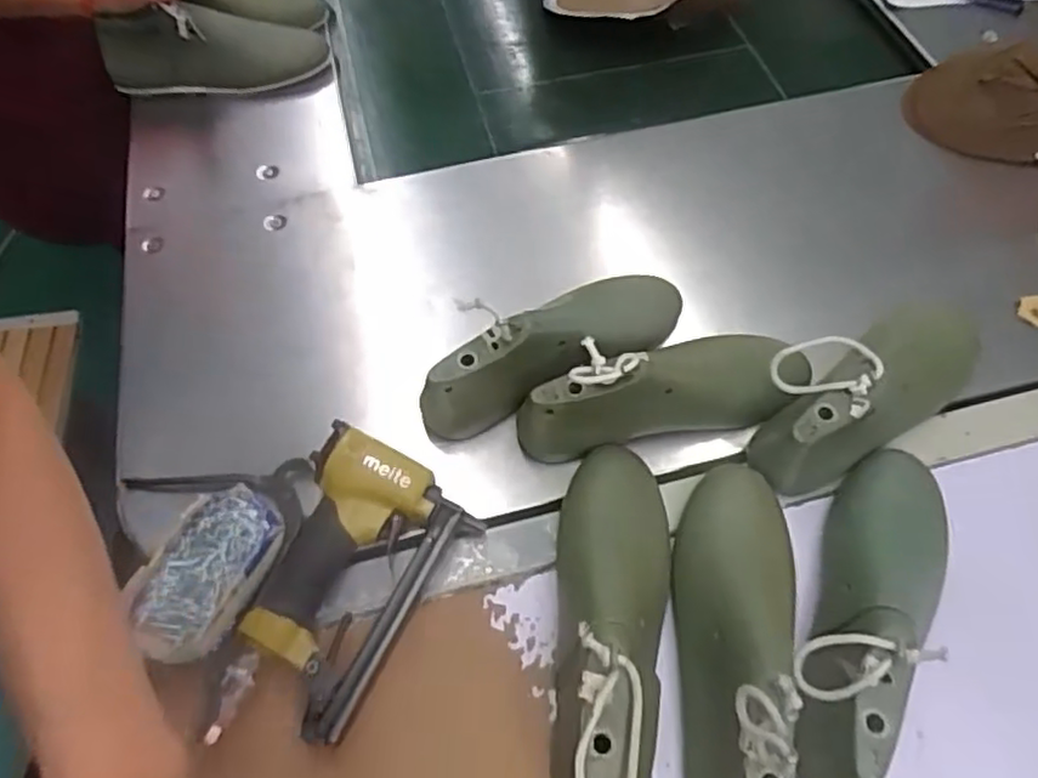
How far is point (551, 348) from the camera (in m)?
0.58
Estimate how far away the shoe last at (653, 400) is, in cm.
59.6
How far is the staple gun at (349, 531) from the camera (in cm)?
54.3
